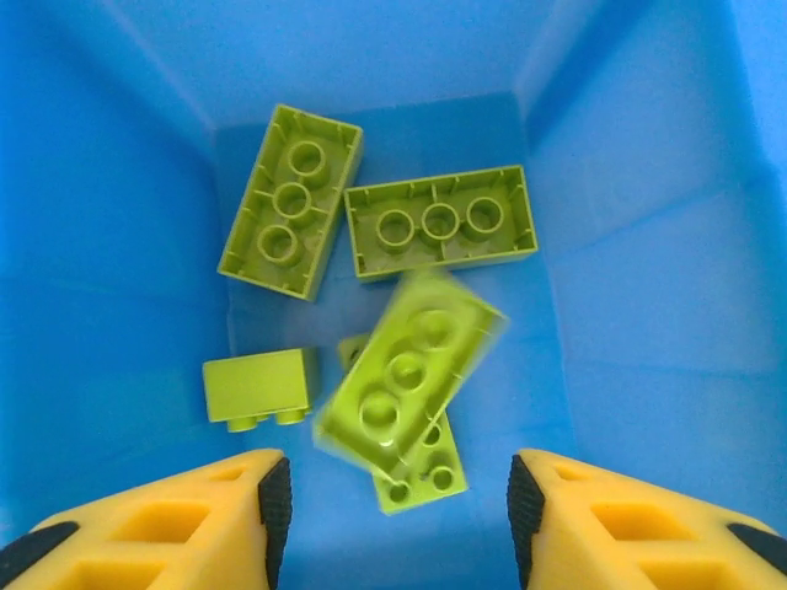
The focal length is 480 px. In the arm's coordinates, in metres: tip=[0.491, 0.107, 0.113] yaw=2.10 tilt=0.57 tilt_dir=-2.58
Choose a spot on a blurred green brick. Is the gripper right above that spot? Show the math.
Blurred green brick: pixel (407, 376)
Where the gripper would land: (404, 422)
Offset right in the image ≈ 0.001 m
Offset up in the image ≈ 0.015 m
Image right, in the arm's axes = (cos(yaw), sin(yaw)) = (cos(2.10), sin(2.10)) = (-0.505, 0.863)
Image up, in the arm's axes = (-sin(yaw), cos(yaw)) = (-0.863, -0.505)
Move = offset right × image right + offset up × image up = 0.001 × (-0.505, 0.863) + 0.015 × (-0.863, -0.505) = (-0.013, -0.007) m
Target = tip + move = (0.491, 0.107) + (-0.013, -0.007) = (0.478, 0.100) m
Distance to move = √((-0.013)² + (-0.007)²) = 0.015 m
Lined up (within 0.02 m)? 0.015 < 0.02, so yes
